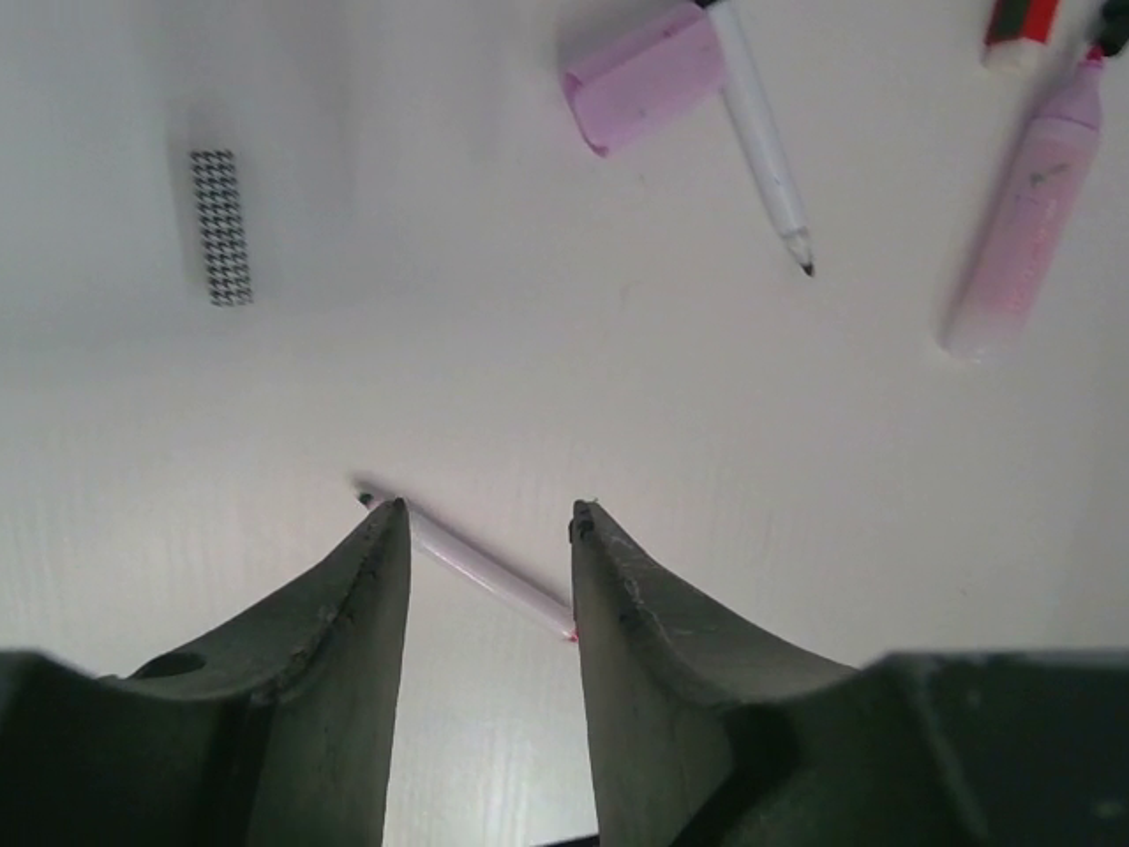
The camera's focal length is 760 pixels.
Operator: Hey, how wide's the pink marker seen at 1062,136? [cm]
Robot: About 2.2 cm across.
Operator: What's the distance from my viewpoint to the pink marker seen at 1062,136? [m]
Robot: About 0.236 m from the camera.
